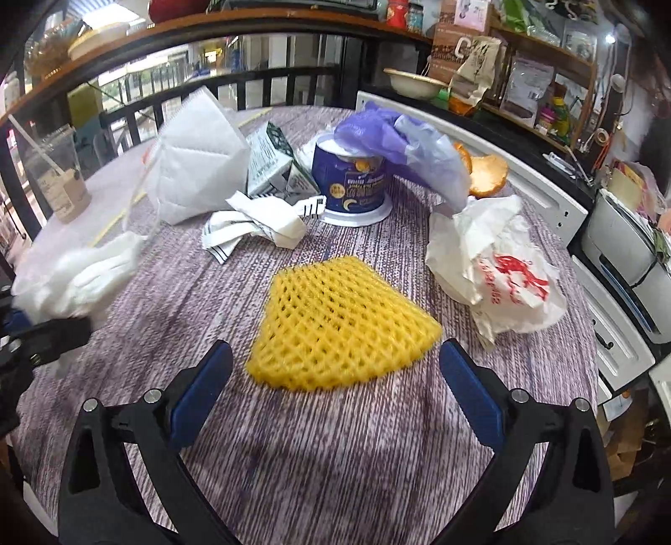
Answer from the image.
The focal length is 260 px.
Q: which one closer to camera, pixel <140, 167> or pixel <269, 227>? Answer in a sentence.
A: Looking at pixel <140, 167> and pixel <269, 227>, the camera sits closer to pixel <269, 227>.
Q: which one closer to camera, pixel <443, 406> or pixel <340, 266>? Answer in a sentence.
A: Looking at pixel <443, 406> and pixel <340, 266>, the camera sits closer to pixel <443, 406>.
Q: which one closer to camera, pixel <364, 268> or pixel <374, 68>? Answer in a sentence.
A: Looking at pixel <364, 268> and pixel <374, 68>, the camera sits closer to pixel <364, 268>.
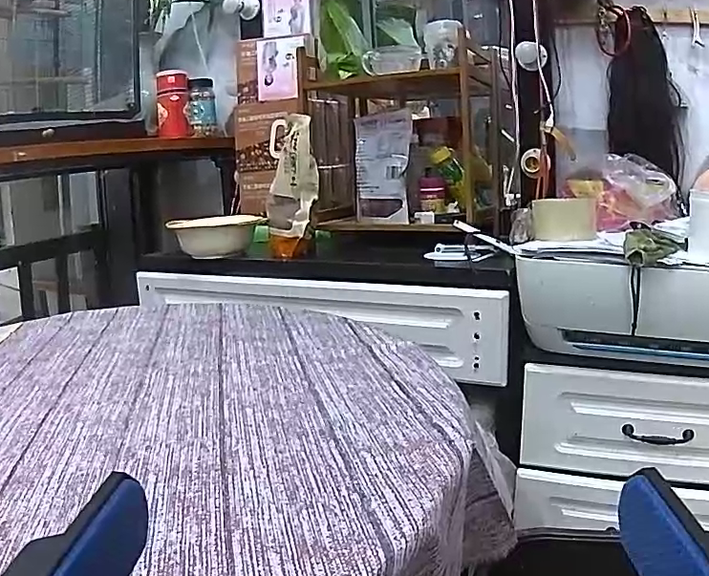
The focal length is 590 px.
Q: which one closer to camera, pixel <44, 352> or pixel <53, 506>? Answer in a sentence.
A: Looking at pixel <44, 352> and pixel <53, 506>, the camera sits closer to pixel <53, 506>.
Q: which one closer to camera, pixel <173, 63> or pixel <622, 10>? Answer in a sentence.
A: Looking at pixel <173, 63> and pixel <622, 10>, the camera sits closer to pixel <622, 10>.
Q: which one closer to camera, pixel <258, 8> or pixel <493, 187>? Answer in a sentence.
A: Looking at pixel <258, 8> and pixel <493, 187>, the camera sits closer to pixel <493, 187>.
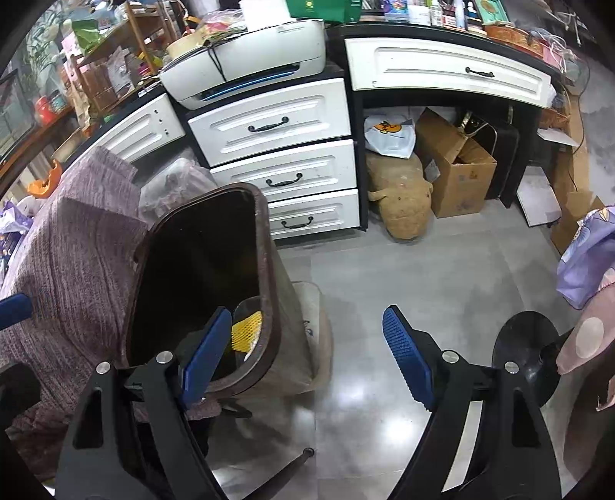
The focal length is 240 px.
Q: which one closer to camera, pixel <436, 374> or pixel <401, 228>? Answer in a sentence.
A: Looking at pixel <436, 374> and pixel <401, 228>, the camera sits closer to pixel <436, 374>.
Q: which one closer to camera, pixel <404, 220> or pixel <293, 67>? Answer in a sentence.
A: Looking at pixel <404, 220> and pixel <293, 67>, the camera sits closer to pixel <293, 67>.
Q: which one closer to camera, pixel <313, 332> or pixel <209, 140>? Answer in a sentence.
A: Looking at pixel <313, 332> and pixel <209, 140>, the camera sits closer to pixel <313, 332>.
